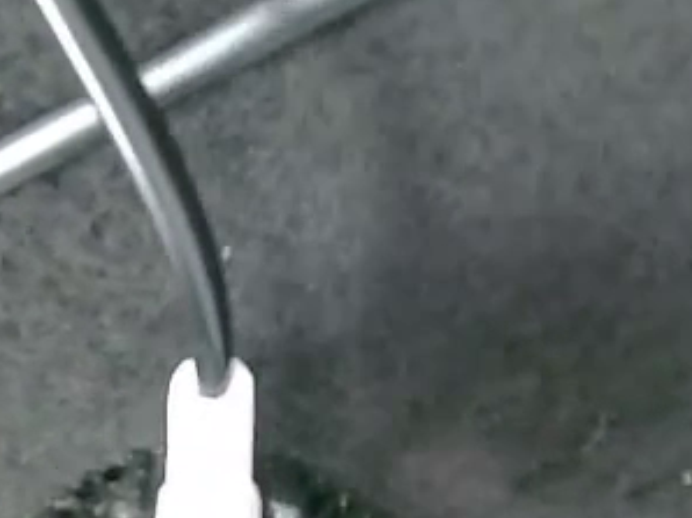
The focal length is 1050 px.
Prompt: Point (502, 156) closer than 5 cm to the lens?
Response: No

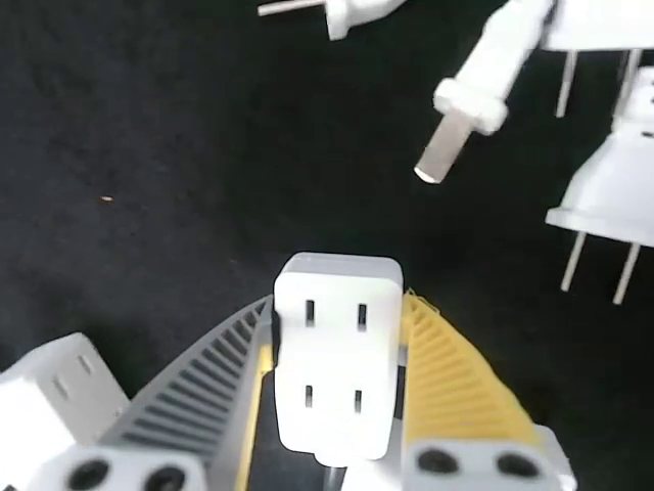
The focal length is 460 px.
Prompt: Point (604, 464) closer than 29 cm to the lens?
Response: Yes

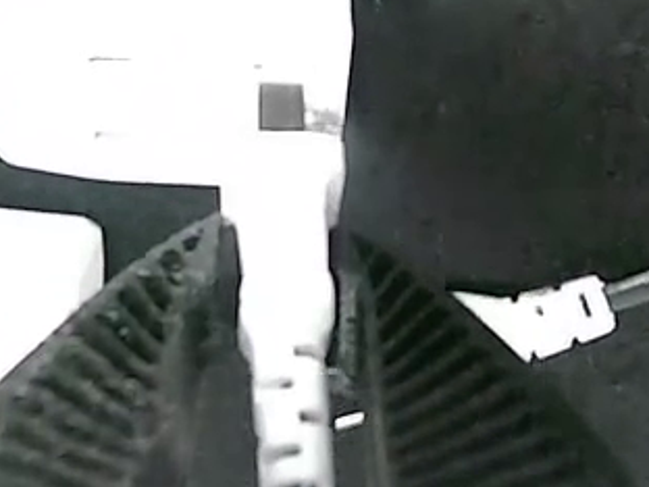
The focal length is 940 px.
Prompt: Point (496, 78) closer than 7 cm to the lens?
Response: No

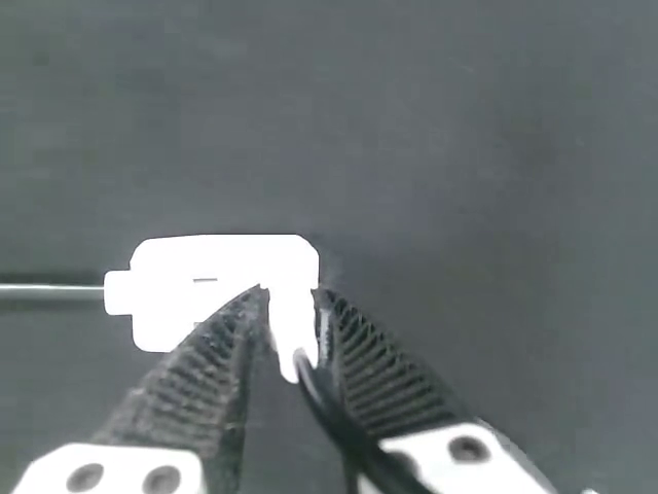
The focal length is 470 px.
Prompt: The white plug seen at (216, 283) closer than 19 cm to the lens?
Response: Yes

